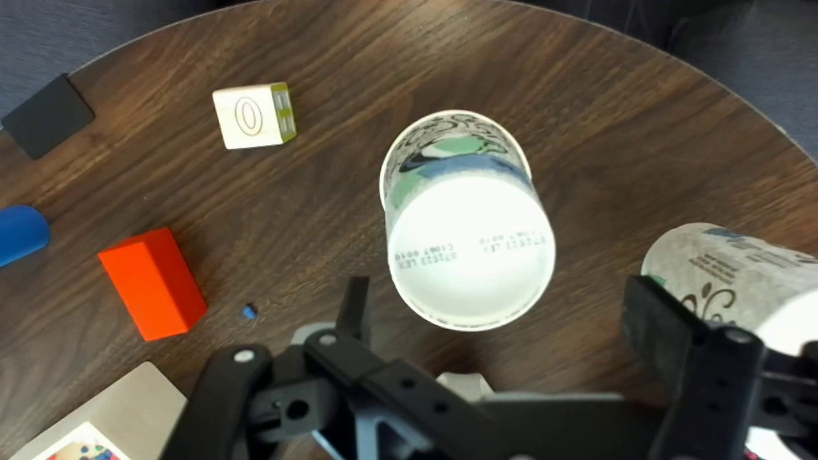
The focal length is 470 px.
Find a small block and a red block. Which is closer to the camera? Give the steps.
Small block: pixel (254, 115), depth ~ 23.9 cm
Red block: pixel (153, 285), depth ~ 27.1 cm
Compare the depths: 23.9 < 27.1
Answer: small block
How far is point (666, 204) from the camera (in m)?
0.278
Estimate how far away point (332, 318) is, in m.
0.307
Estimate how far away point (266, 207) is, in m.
0.283
